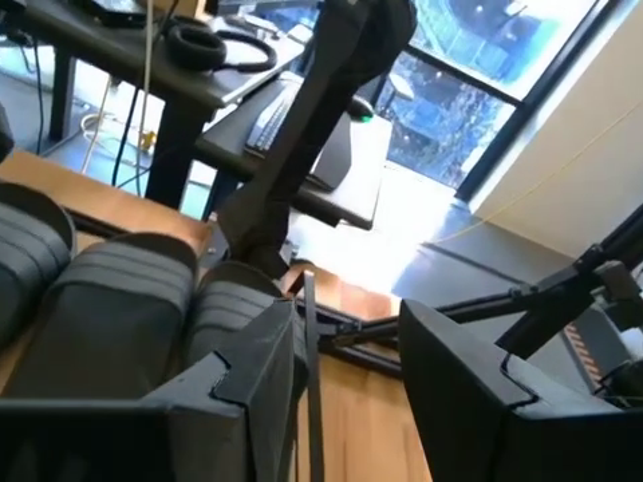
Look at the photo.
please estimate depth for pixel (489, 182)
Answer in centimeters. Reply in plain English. I'd estimate 338 centimeters.
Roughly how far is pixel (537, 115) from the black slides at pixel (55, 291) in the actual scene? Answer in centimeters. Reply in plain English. They're about 341 centimeters apart.
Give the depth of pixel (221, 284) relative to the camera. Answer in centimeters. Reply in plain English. Roughly 34 centimeters from the viewpoint.
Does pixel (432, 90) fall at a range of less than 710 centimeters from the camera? yes
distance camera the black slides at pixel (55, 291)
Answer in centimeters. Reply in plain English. Its depth is about 29 centimeters.
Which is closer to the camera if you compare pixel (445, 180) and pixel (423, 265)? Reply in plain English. Pixel (423, 265) is in front.
